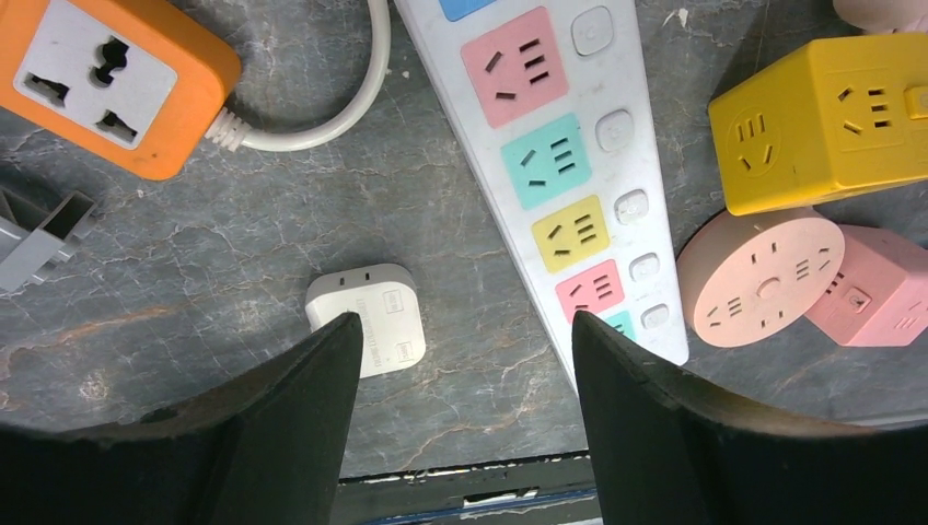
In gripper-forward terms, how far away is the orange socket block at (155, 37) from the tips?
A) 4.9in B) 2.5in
B

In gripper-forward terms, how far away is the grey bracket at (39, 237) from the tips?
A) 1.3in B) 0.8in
A

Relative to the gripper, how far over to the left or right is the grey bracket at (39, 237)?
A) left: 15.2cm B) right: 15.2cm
A

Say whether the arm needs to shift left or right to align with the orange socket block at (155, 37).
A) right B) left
B

